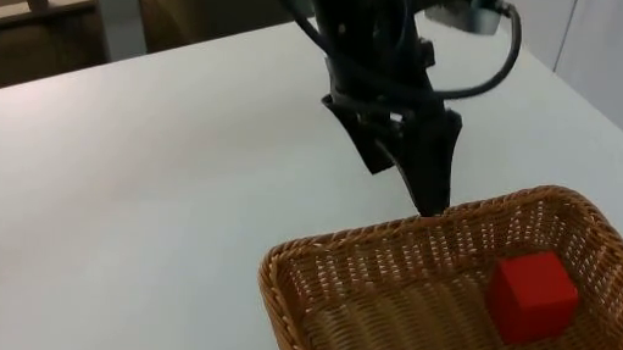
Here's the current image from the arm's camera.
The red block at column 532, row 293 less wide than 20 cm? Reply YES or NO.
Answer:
YES
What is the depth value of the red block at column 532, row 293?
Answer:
around 0.567 m
